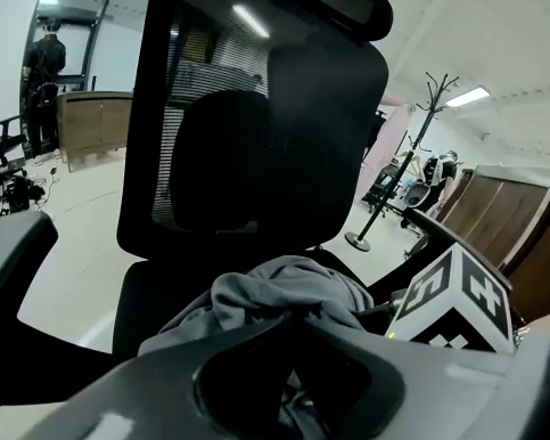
**Question:** Distance, the surface at (x=391, y=361) to the surface at (x=355, y=365)? Tell me briefly.
**Answer:** About 0.014 m, straight-line.

**Question:** what depth is the surface at (x=156, y=356) at
Tell me briefly.
**Answer:** About 0.051 m.

**Question:** Which object lies further away from the lens, the surface at (x=384, y=372) or the surface at (x=256, y=336)? Tell me briefly.
**Answer:** My answer is the surface at (x=256, y=336).

**Question:** depth from camera for the surface at (x=391, y=361)
Tell me briefly.
**Answer:** Somewhere near 0.045 m.

**Question:** Find the real distance, not the image one, between the surface at (x=384, y=372) and the surface at (x=180, y=351). Tell me briefly.
**Answer:** Roughly 0.081 m in a straight line.

**Question:** distance the surface at (x=156, y=356) and the surface at (x=256, y=336)
Tell me briefly.
**Answer:** approx 0.045 m

**Question:** Is the surface at (x=375, y=352) more than 0.02 m from where the picture was taken? Write 1 for yes and 0 for no.
**Answer:** 1

